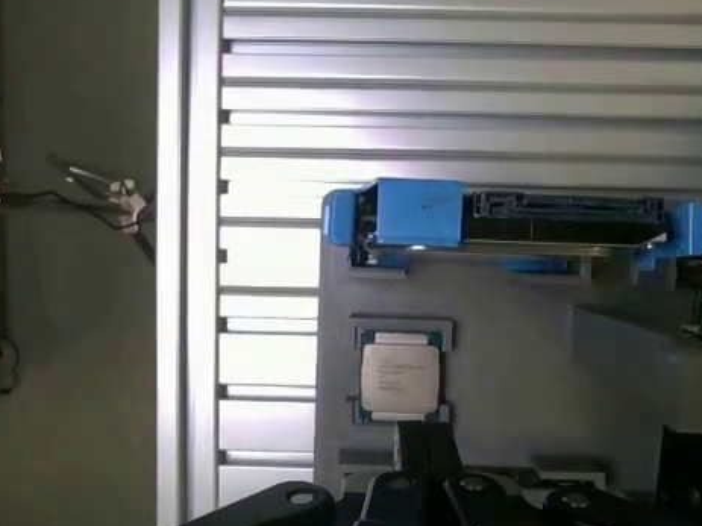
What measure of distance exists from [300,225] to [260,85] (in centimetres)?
8.4

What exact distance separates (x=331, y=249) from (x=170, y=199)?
0.321 ft

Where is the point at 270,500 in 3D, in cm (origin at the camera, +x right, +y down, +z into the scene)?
(-1.4, 4.2, 10.4)

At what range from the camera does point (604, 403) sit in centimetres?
33.1

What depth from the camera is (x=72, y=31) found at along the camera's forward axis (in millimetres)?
1170

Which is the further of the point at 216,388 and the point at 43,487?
the point at 43,487

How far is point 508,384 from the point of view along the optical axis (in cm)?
33.5

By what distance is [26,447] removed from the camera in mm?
1219

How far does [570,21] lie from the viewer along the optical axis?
0.335m

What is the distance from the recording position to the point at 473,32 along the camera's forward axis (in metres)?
0.338

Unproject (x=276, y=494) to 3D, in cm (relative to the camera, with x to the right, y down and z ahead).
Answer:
(-1.3, 4.1, 10.6)

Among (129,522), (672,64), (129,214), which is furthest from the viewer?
(129,522)

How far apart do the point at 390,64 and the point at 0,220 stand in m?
1.126

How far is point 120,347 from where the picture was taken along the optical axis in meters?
1.194

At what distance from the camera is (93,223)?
1.190 m

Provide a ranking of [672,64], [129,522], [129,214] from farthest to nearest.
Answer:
[129,522] → [129,214] → [672,64]

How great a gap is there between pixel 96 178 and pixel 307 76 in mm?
946

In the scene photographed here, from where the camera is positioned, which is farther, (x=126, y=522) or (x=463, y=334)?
(x=126, y=522)

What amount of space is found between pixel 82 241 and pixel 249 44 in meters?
0.971

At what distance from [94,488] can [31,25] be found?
36.43 inches

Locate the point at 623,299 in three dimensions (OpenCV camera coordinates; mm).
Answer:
(154, 20, 329)

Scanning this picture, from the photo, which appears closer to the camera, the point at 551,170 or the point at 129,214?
the point at 551,170

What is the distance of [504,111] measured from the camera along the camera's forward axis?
0.339m
